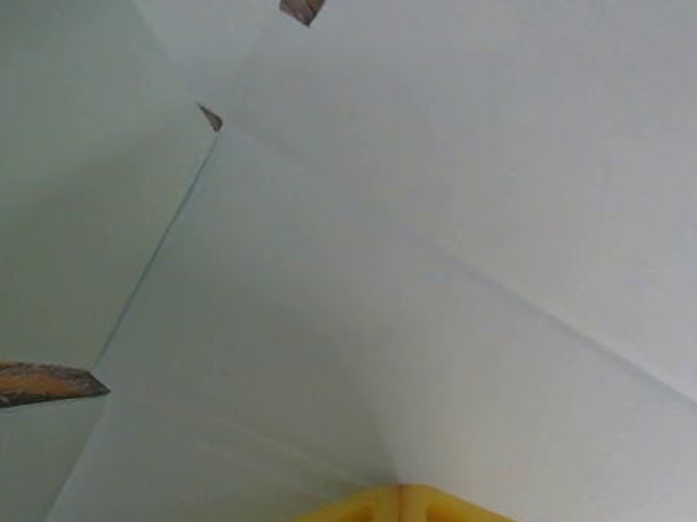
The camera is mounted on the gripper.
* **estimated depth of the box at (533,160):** 99 millimeters
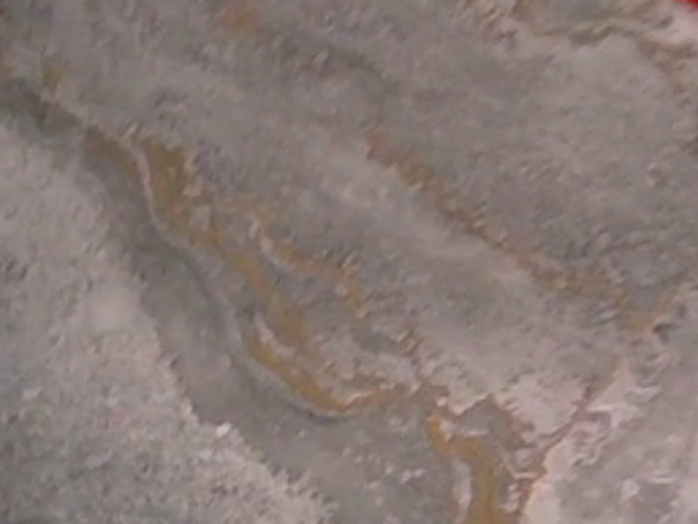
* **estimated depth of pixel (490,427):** 220 millimeters
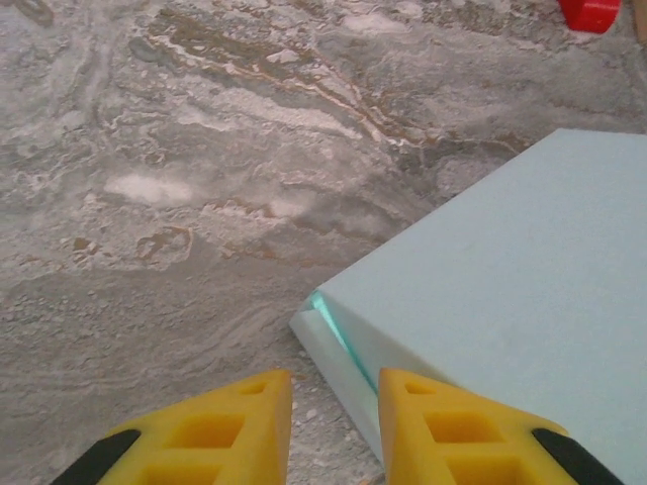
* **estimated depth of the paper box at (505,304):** 105 millimeters
